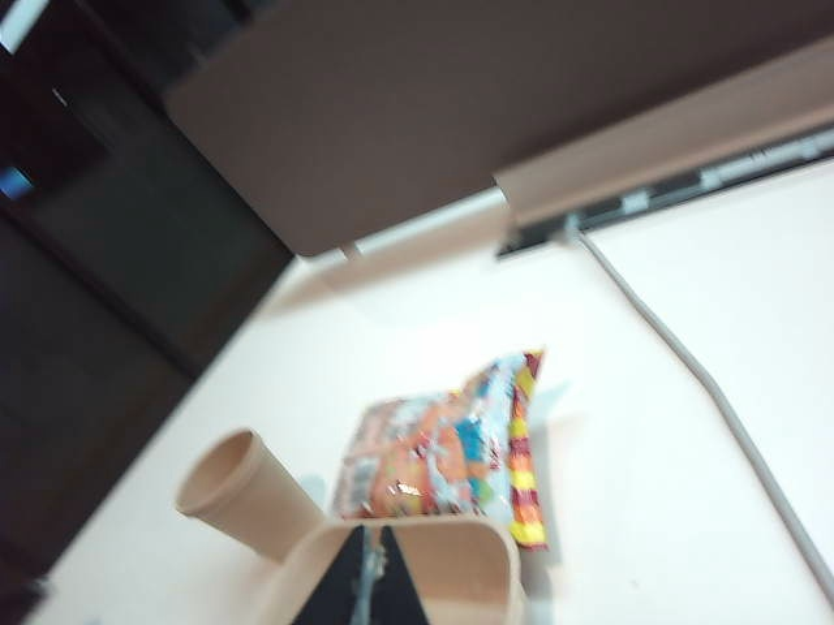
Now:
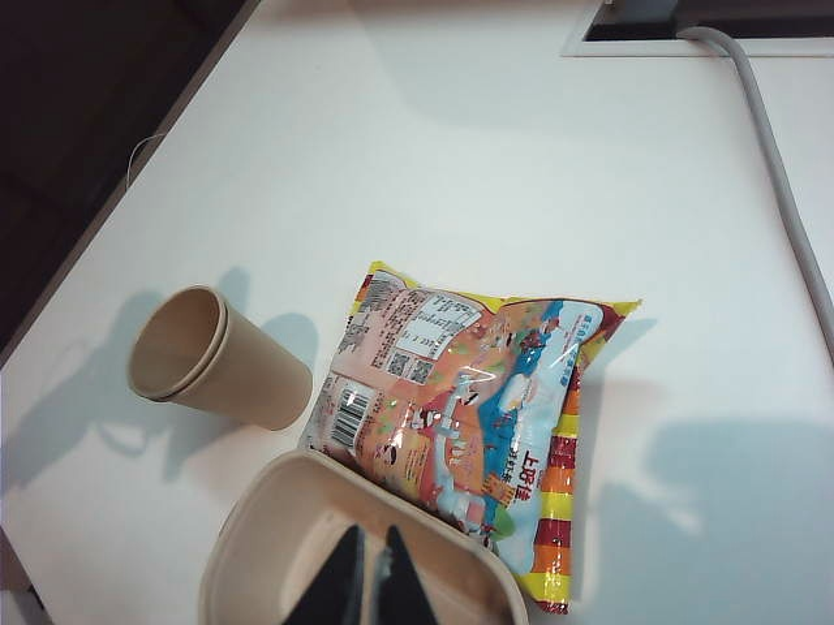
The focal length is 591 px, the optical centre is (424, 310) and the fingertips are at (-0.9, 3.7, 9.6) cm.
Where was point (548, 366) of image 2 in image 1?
[496, 388]
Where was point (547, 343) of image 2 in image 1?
[493, 379]
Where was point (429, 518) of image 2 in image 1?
[431, 517]
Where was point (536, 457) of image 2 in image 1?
[499, 442]
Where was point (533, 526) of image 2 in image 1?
[507, 490]
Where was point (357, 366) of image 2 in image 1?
[364, 447]
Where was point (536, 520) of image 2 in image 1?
[508, 485]
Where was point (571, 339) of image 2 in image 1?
[508, 372]
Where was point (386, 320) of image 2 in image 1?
[382, 416]
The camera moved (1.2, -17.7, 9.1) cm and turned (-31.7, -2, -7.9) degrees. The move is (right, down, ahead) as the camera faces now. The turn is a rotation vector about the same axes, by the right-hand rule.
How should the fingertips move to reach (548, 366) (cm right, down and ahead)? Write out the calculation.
Same point in image 1: (496, 388)
Lens distortion: small
Corrected for the turn = (496, 388) rotated by (31.7, 2, 7.9) degrees = (536, 58)
Shift in y = 58 - 366 = -308 px
Pixels from centre = 58 - 310 = -252 px
Depth = (focal length * move down - pixels from centre * move ahead) / shift = (591 * (-17.7) - (-252) * 9.1) / (-308) = (-10460.7 - (-2293.2)) / (-308) = -8167.5 / (-308) = 26.5 cm
Right of the camera = (x - centre x) * depth / focal length = (548 - 424) * 26.5 / 591 = 5.6 cm
Down from the camera = (y - centre y) * depth / focal length = (366 - 310) * 26.5 / 591 = 2.5 cm
Offset = (right, down, depth) - fingertips = (5.6, 2.5, 26.5) - (-0.9, 3.7, 9.6) = (6.5, -1.2, 16.9) cm
Would the fingertips close on that exact spot? no
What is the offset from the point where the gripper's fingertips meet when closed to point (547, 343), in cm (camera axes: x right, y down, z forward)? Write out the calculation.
Same point in image 1: (493, 379)
Lens distortion: small
Corrected for the turn = (493, 379) rotated by (31.7, 2, 7.9) degrees = (535, 47)
Shift in y = 47 - 343 = -296 px
Pixels from centre = 47 - 310 = -263 px
Depth = (focal length * move down - pixels from centre * move ahead) / shift = (591 * (-17.7) - (-263) * 9.1) / (-296) = (-10460.7 - (-2393.3)) / (-296) = -8067.4 / (-296) = 27.3 cm
Right of the camera = (x - centre x) * depth / focal length = (547 - 424) * 27.3 / 591 = 5.7 cm
Down from the camera = (y - centre y) * depth / focal length = (343 - 310) * 27.3 / 591 = 1.5 cm
Offset = (right, down, depth) - fingertips = (5.7, 1.5, 27.3) - (-0.9, 3.7, 9.6) = (6.6, -2.2, 17.7) cm
Would the fingertips close on that exact spot? no
